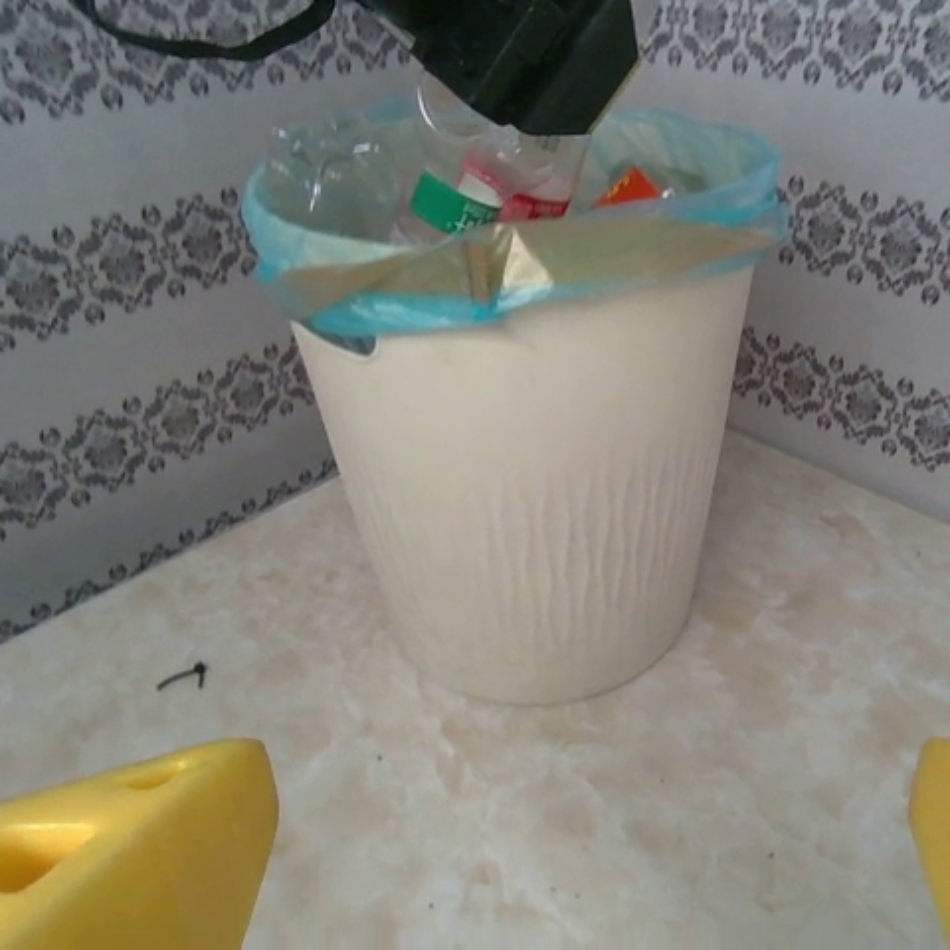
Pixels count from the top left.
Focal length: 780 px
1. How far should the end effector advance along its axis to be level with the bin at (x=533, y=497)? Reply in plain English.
The gripper's remaining advance to be level with the bin at (x=533, y=497) is 11 in.
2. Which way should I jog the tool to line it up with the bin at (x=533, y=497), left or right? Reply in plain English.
Relative to the gripper, the bin at (x=533, y=497) is on the left.
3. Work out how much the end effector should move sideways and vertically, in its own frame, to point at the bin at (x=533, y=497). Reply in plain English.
Aligning the claw with the bin at (x=533, y=497) in the tool frame takes 1 in left and 4 in down.
